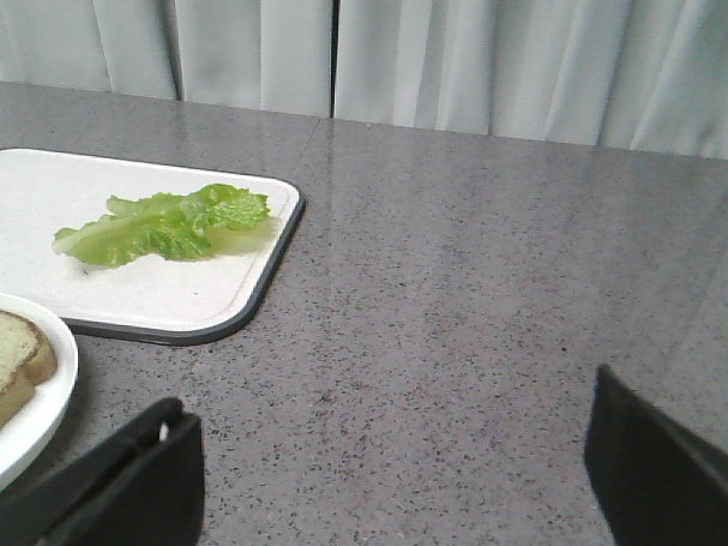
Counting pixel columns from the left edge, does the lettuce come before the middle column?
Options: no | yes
yes
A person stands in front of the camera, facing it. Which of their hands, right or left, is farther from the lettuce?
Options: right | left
left
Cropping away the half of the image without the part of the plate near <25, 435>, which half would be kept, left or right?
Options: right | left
left
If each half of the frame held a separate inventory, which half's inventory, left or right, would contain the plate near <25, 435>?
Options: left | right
left
